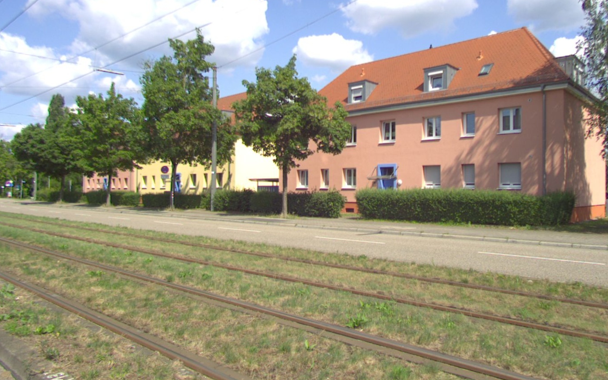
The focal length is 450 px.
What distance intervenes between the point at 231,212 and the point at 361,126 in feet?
36.8

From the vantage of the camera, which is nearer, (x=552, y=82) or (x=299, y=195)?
(x=552, y=82)

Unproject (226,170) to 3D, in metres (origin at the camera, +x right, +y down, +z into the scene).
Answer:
(-6.86, -1.71, 40.26)

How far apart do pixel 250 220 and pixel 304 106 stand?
7430 millimetres

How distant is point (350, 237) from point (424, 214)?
5959 mm

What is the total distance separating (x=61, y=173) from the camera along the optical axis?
190ft

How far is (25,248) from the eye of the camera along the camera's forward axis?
12569 mm

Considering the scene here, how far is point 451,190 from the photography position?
81.5 ft

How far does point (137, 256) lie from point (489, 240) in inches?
448

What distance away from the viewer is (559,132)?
2087 cm

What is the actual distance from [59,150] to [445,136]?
149 ft

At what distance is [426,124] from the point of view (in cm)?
2634

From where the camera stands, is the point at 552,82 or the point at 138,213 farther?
the point at 138,213

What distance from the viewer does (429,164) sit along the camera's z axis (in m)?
25.8

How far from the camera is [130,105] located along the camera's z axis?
37871 mm

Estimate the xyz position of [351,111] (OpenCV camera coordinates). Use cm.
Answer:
(323, -514, 2989)

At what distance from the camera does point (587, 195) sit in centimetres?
2378

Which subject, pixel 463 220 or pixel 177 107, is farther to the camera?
pixel 177 107

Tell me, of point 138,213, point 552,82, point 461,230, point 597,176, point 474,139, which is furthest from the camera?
point 138,213

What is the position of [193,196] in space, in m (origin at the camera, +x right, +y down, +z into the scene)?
(-10.67, 0.59, 44.17)

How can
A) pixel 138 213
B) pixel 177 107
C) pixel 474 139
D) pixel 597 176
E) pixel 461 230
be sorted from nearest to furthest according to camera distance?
pixel 461 230 < pixel 474 139 < pixel 597 176 < pixel 177 107 < pixel 138 213

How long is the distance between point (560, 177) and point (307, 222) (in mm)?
13042

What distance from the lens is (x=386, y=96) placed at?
95.6 ft
